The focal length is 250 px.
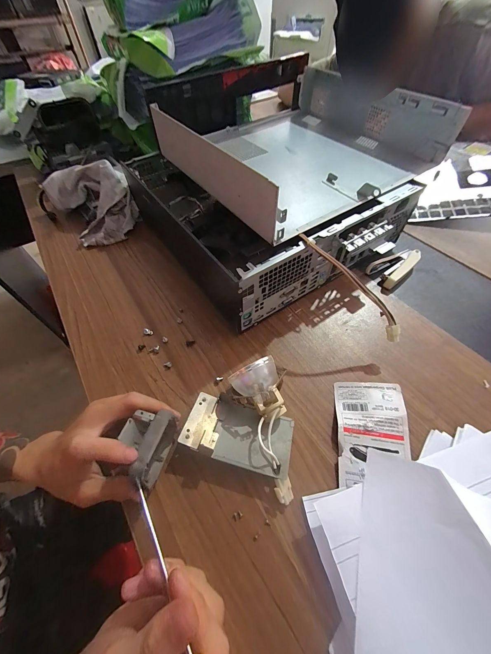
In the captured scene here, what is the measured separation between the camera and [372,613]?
18.4 cm

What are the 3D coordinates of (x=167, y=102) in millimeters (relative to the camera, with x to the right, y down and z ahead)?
(-138, -397, 441)

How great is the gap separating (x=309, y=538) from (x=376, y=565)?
52 millimetres

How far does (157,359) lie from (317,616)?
0.923 ft

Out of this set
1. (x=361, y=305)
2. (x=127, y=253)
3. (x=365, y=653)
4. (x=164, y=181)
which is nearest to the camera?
(x=365, y=653)

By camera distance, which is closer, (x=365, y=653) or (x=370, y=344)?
(x=365, y=653)

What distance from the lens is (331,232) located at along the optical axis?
318 millimetres

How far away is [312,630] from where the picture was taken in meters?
0.194

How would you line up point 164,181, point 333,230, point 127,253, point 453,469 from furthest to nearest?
1. point 164,181
2. point 127,253
3. point 333,230
4. point 453,469

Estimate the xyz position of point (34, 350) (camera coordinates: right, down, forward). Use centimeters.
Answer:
(-105.2, 11.8, 123.9)

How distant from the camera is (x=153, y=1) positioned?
17.02 inches

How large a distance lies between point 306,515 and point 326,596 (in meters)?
0.052

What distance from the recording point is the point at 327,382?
0.309 metres

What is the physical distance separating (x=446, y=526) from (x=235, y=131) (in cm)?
63.3

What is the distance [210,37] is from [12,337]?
1553mm

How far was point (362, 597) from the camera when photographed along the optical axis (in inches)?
7.37

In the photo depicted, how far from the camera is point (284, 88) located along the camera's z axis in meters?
0.513

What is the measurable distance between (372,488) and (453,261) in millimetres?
397

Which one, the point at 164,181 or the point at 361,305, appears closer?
the point at 361,305

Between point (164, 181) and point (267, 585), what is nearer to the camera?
point (267, 585)

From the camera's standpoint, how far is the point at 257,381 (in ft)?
0.876

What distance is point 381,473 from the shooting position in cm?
22.8

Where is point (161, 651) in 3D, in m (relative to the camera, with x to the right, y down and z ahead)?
(-0.043, 0.168, 0.131)
